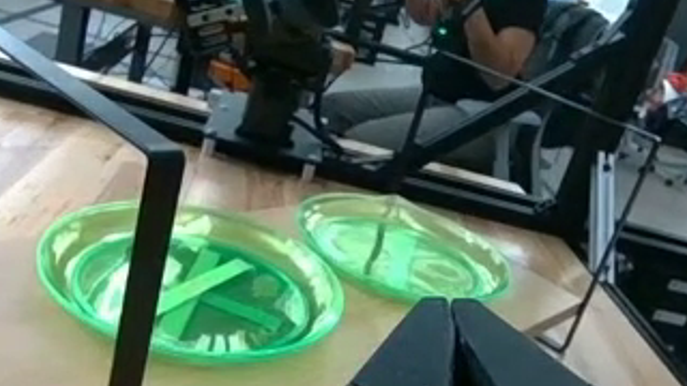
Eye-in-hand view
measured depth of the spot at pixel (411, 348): 8.3 centimetres
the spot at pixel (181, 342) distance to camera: 34.3 centimetres
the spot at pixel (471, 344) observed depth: 8.6 centimetres
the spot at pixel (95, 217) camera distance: 41.3 centimetres
